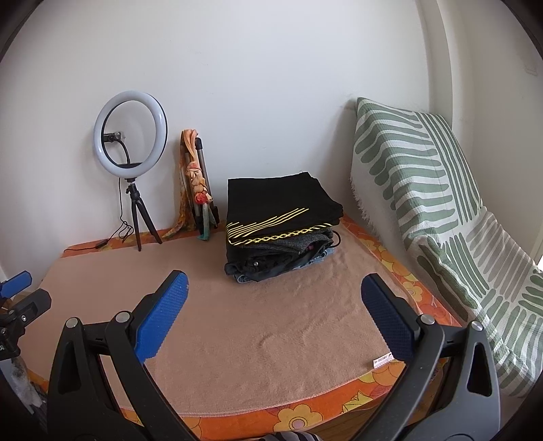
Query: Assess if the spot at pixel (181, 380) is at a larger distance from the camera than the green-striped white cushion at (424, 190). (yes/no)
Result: no
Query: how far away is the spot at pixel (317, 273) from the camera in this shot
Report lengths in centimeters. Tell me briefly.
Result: The spot at pixel (317, 273) sits 46cm from the camera.
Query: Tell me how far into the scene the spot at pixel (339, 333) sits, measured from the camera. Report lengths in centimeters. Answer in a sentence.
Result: In this image, the depth of the spot at pixel (339, 333) is roughly 32cm.
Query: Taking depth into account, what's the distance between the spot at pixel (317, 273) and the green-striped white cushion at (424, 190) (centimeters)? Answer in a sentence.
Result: The real-world distance between the spot at pixel (317, 273) and the green-striped white cushion at (424, 190) is approximately 42cm.
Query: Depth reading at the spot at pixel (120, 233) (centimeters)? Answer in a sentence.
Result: The range from the camera to the spot at pixel (120, 233) is 64cm.
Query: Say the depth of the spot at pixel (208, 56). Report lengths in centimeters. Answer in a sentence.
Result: The picture puts the spot at pixel (208, 56) at a depth of 47cm.
